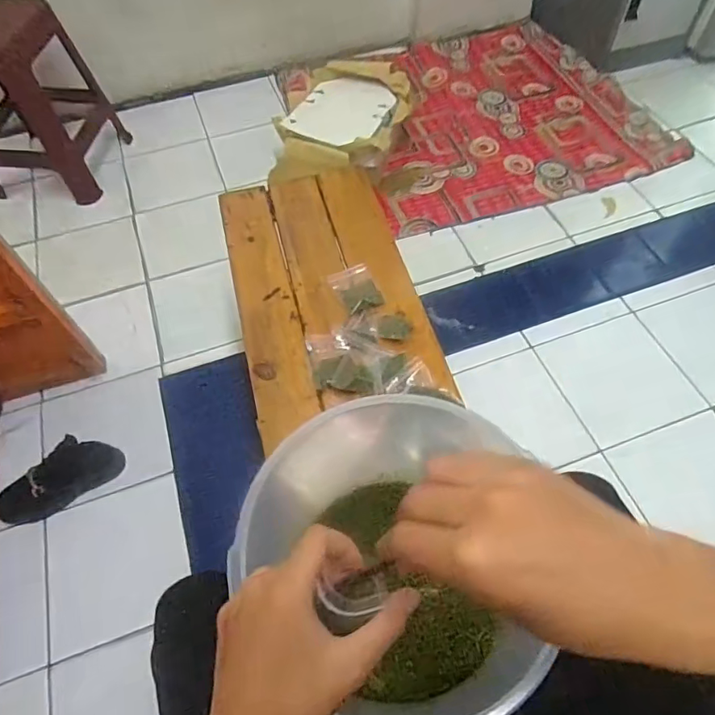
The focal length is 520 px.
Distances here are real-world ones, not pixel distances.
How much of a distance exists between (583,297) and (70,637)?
5.054 ft

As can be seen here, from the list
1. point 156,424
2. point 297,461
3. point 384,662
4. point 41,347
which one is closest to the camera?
point 384,662

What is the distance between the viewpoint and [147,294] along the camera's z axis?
1450 mm

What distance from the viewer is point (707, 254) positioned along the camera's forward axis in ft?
5.488

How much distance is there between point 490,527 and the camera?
0.232 meters

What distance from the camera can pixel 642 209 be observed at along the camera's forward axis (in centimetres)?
164.3

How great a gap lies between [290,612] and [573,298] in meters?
1.438

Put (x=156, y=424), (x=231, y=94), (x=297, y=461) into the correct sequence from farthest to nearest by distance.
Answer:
(x=231, y=94), (x=156, y=424), (x=297, y=461)

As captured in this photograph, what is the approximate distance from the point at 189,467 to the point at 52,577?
350 mm

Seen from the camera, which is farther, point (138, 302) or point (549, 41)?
point (549, 41)

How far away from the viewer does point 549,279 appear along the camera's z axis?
1.530 m

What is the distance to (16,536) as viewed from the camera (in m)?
1.111

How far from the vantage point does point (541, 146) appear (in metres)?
1.798

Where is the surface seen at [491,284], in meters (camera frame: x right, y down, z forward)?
(0.376, -0.205, 1.454)

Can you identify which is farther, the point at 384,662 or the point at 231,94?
the point at 231,94

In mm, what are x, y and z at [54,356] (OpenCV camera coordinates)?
(-732, -3, 1250)

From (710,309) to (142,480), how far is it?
5.246 feet

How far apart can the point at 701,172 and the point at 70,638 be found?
2179 millimetres

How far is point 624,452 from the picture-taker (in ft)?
4.308

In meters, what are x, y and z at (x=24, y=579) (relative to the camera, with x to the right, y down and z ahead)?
(-0.687, 0.457, 1.068)

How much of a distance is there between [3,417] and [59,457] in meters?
0.211

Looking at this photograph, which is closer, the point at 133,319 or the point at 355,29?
the point at 133,319

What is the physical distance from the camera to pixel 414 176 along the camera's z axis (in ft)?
5.664
